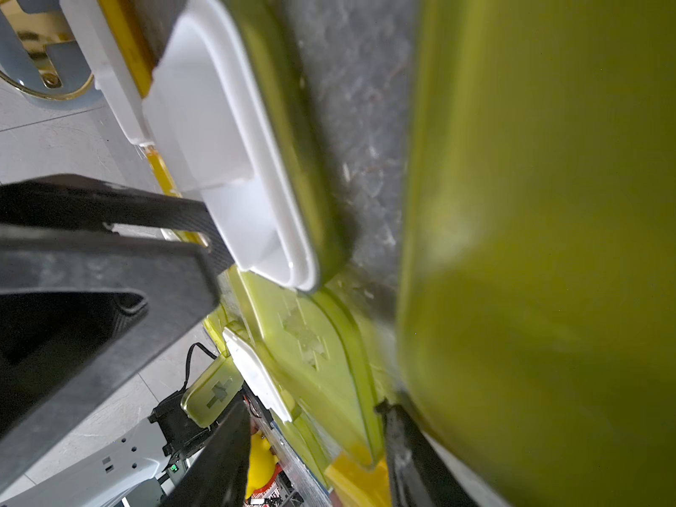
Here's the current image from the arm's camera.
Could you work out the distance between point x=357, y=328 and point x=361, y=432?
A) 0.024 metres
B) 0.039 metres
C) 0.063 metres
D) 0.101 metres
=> B) 0.039 metres
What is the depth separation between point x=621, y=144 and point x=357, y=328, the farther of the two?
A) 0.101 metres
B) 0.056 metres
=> B) 0.056 metres
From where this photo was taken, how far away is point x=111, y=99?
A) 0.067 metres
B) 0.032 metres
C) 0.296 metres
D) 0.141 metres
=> D) 0.141 metres
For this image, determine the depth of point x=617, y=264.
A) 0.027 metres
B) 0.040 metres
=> B) 0.040 metres
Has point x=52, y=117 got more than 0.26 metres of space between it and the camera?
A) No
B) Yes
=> B) Yes
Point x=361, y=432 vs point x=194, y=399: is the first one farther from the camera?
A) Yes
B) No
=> B) No
